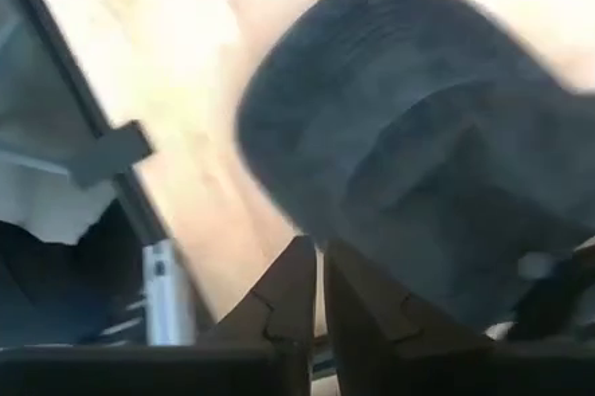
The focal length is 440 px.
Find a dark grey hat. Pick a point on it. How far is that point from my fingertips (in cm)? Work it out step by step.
Where the fingertips would meet: pixel (320, 255), depth ≈ 10.9 cm
Dark grey hat: pixel (430, 156), depth ≈ 22.7 cm
Forward = object depth − fingertip depth = 22.7 − 10.9 = 11.8 cm
Right of the fingertips ≈ 6.9 cm
Down from the fingertips ≈ -3.1 cm
Total distance = √(forward² + right² + down²) = √(11.8² + 6.9² + (-3.1)²) = 14.0 cm
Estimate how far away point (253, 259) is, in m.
0.306
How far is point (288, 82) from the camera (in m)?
0.234
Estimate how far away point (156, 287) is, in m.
0.298
